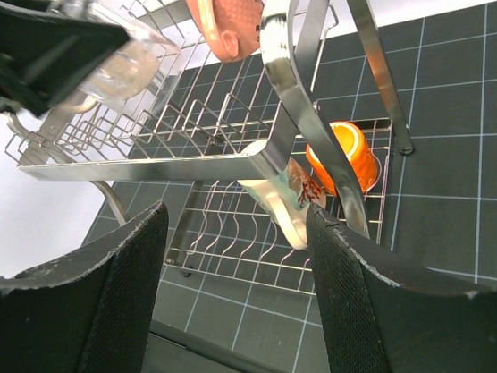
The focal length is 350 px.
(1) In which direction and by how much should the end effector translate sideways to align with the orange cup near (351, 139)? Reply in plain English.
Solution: I need to move sideways to line up with the orange cup near (351, 139), and the move is 15.2 cm to the right.
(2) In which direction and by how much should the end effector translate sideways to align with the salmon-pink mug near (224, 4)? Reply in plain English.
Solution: I need to move sideways to line up with the salmon-pink mug near (224, 4), and the move is 1.4 cm to the left.
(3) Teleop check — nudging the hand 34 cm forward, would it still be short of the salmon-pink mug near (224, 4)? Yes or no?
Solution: No.
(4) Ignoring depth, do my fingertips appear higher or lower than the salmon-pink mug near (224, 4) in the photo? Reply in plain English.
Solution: In the photo, the fingertips appear lower than the salmon-pink mug near (224, 4).
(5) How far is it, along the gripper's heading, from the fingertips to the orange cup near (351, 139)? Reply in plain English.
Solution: Along where the gripper points, the separation between its tips and the orange cup near (351, 139) is 25.8 cm.
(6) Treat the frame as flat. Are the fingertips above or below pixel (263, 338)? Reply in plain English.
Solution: In the frame, the fingertips are above pixel (263, 338).
